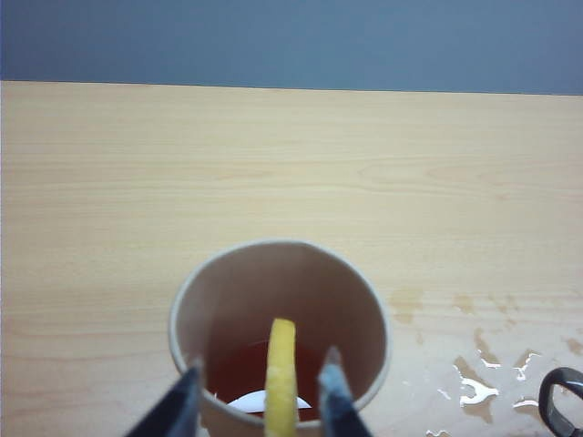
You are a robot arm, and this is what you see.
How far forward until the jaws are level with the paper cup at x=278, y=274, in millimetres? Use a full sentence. Along the gripper's pointing direction, the paper cup at x=278, y=274 lies ahead of the fingertips by 76 mm.
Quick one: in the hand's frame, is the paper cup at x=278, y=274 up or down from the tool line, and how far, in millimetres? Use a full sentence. The up/down offset of the paper cup at x=278, y=274 from the tool axis, in the end effector's frame, is 25 mm down.
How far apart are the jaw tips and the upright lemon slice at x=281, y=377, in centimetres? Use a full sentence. The upright lemon slice at x=281, y=377 sits 0.5 cm from the gripper's fingertips.
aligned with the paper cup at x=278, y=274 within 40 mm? Yep.
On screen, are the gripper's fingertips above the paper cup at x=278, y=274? Nope.
